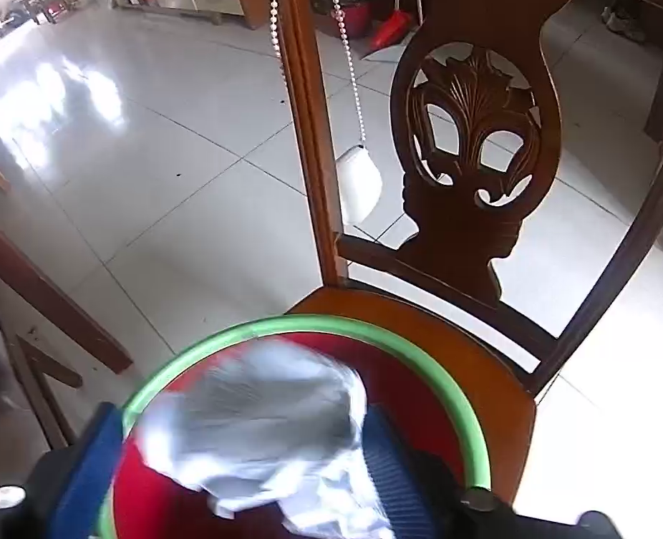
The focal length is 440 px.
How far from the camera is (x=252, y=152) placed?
150.4 cm

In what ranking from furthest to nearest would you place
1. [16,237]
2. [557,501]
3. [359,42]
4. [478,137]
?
[359,42], [16,237], [557,501], [478,137]

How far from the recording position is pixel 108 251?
1.319 meters

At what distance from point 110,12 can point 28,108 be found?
4.980 ft

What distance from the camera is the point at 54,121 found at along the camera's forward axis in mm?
1985

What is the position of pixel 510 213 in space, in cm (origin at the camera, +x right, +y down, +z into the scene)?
(17.6, -5.5, 40.3)

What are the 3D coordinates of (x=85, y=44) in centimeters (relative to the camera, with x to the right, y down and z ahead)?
(-175.9, -177.8, 265.7)

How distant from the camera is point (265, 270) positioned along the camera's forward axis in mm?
1199

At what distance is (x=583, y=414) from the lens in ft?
2.825

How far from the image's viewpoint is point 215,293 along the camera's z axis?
45.99 inches

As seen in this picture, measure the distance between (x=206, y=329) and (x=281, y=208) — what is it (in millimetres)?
439

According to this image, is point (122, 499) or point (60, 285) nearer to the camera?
point (122, 499)

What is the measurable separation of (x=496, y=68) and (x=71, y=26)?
14.209ft

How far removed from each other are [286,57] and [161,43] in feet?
7.959

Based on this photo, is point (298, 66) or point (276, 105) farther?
point (276, 105)

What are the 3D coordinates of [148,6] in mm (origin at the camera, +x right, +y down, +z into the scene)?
(-1239, -2002, 2655)

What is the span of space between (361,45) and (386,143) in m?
0.738

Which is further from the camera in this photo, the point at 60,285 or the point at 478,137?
the point at 60,285

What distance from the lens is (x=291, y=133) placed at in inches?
60.55

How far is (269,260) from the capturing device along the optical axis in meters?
1.216

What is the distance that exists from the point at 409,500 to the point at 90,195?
174.6cm

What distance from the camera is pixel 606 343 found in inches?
37.17

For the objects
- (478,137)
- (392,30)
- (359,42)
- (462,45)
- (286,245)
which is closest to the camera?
(462,45)
